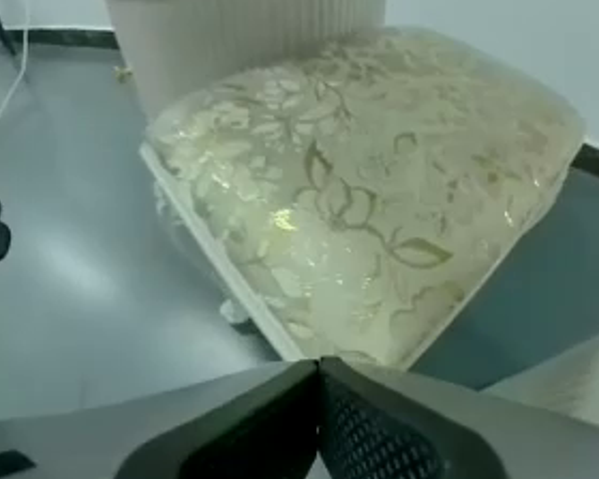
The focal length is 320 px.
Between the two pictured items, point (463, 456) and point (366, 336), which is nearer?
point (463, 456)

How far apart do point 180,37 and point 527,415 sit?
1.253 ft

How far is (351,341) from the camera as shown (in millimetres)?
146

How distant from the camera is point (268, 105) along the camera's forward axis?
234 mm

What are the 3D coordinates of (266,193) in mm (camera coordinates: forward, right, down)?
(188, -20, -27)

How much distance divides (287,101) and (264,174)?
79 mm

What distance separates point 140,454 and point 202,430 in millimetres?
15

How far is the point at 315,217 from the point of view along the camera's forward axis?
178 mm

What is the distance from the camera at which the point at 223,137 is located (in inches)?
8.46

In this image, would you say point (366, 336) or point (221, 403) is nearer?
point (221, 403)

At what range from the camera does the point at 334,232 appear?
17.3 centimetres

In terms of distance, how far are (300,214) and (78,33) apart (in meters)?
1.900

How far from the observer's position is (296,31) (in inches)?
11.47

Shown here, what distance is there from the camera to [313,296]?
0.158 meters

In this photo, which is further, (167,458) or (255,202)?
(255,202)

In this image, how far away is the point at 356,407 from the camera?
8.7 cm

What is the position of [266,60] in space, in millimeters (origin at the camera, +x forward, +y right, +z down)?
(309, -37, -187)

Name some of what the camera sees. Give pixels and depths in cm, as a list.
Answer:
- cushion (360, 193): 18.4 cm
